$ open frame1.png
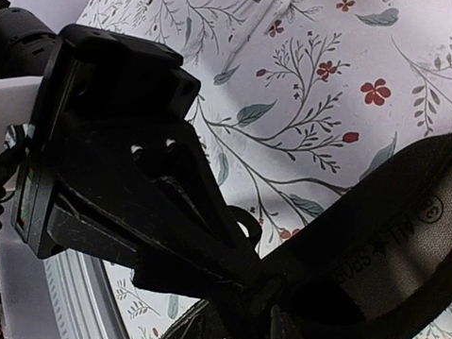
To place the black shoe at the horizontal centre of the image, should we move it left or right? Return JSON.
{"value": "left"}
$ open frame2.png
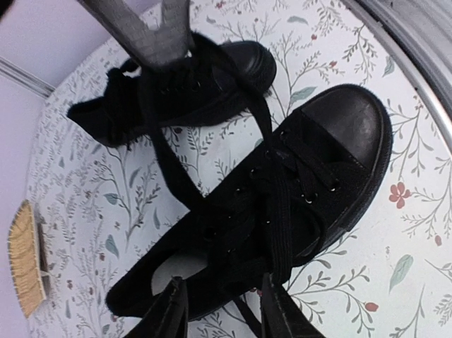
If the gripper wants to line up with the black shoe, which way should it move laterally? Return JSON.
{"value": "right"}
